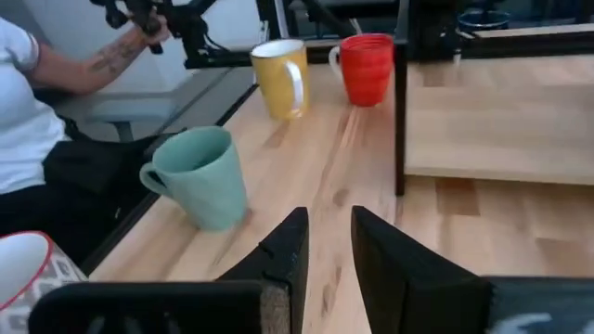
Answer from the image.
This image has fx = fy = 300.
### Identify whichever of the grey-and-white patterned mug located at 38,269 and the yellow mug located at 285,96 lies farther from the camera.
the yellow mug

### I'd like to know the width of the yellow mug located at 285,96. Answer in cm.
8.3 cm

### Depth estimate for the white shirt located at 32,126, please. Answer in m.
0.589 m

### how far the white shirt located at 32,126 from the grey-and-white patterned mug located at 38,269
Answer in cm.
53.4 cm

